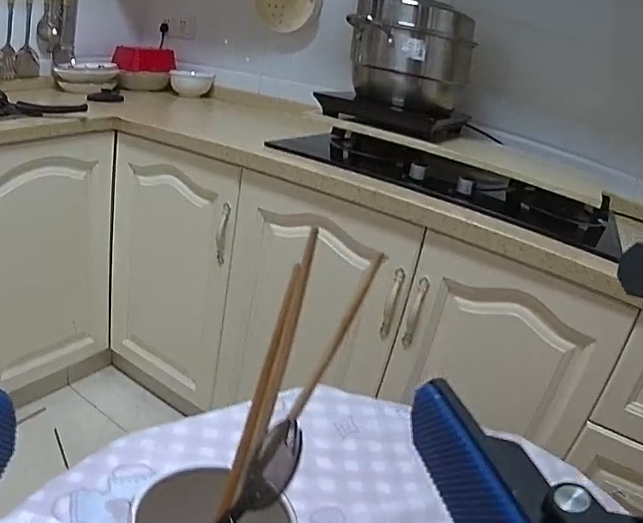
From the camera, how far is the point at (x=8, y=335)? Approximately 113.6 centimeters
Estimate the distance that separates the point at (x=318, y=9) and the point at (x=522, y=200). Approximately 85.7 centimeters
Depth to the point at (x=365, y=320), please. Approximately 101.8 centimeters
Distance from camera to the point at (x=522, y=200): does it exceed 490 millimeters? Yes
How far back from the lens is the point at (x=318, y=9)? Approximately 147.2 centimeters
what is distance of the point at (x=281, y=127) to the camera Approximately 134.6 centimeters
